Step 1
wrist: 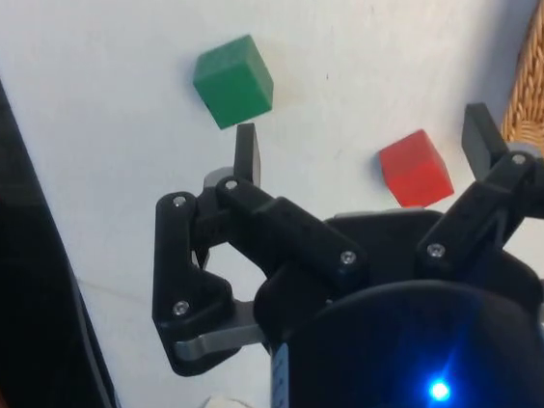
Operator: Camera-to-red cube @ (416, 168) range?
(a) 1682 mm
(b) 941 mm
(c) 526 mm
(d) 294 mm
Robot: (c)
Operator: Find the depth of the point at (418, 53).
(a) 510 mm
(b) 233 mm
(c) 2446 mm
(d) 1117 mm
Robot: (a)
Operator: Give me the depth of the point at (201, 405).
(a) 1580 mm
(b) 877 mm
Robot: (b)
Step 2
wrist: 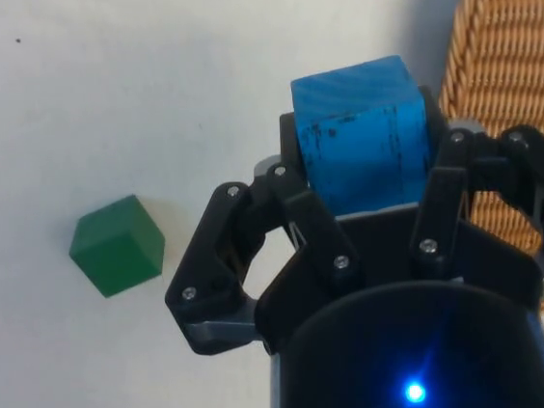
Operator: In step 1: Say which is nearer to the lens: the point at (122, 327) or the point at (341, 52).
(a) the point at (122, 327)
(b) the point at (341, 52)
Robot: (b)
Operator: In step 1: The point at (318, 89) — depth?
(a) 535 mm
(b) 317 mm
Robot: (a)
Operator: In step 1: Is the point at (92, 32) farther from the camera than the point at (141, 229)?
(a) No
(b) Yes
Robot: (a)
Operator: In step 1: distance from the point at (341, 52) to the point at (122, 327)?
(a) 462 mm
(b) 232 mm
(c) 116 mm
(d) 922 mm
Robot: (a)
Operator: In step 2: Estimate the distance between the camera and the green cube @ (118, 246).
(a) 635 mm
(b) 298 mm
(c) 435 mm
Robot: (c)
